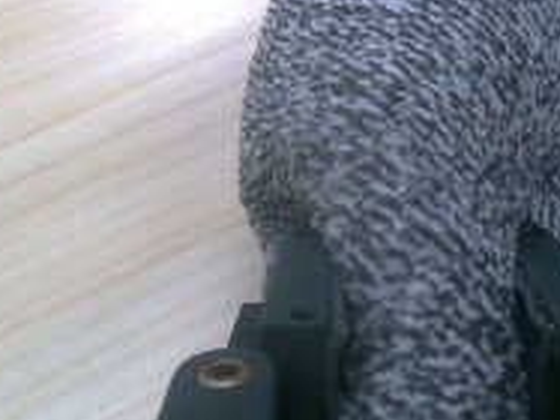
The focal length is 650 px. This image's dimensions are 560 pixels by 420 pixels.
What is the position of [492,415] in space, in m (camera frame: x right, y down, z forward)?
(0.024, 0.023, 0.069)

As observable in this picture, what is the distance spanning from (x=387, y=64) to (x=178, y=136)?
97mm

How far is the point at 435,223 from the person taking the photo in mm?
80

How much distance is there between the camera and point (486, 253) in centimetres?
7.9

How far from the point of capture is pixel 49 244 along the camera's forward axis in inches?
6.39

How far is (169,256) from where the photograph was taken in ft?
0.525

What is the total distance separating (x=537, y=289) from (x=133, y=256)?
4.28 inches

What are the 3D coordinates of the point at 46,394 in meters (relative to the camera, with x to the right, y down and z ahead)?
(-0.050, 0.040, 0.144)

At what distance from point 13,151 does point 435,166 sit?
128 mm

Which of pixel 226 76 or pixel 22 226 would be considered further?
pixel 226 76

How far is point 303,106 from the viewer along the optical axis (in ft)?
0.308

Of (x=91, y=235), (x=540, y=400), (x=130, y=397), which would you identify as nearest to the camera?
(x=540, y=400)

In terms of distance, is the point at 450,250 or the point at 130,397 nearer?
the point at 450,250

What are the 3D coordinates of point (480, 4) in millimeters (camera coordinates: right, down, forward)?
(29, -30, 92)

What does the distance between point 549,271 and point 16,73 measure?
16.0 cm

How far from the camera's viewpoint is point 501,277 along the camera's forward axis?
0.256 ft

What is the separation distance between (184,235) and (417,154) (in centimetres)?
9.0

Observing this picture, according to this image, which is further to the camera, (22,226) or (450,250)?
(22,226)

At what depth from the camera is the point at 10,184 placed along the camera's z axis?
171mm

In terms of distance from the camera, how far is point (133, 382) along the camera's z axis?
0.475 feet

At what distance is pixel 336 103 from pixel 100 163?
0.323 feet

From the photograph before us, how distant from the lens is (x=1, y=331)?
151 mm

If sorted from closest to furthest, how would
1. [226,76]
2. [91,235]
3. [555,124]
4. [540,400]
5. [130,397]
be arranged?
[540,400] → [555,124] → [130,397] → [91,235] → [226,76]
